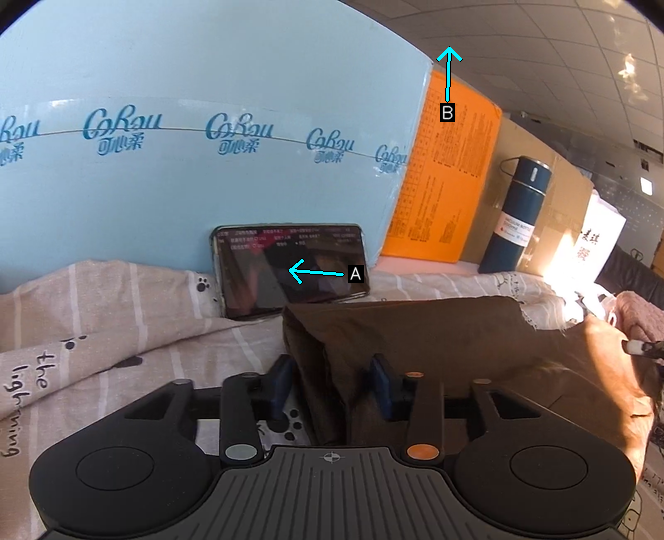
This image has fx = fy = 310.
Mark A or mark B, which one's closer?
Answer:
mark A
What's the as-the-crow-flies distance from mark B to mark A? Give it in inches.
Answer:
175.1 inches
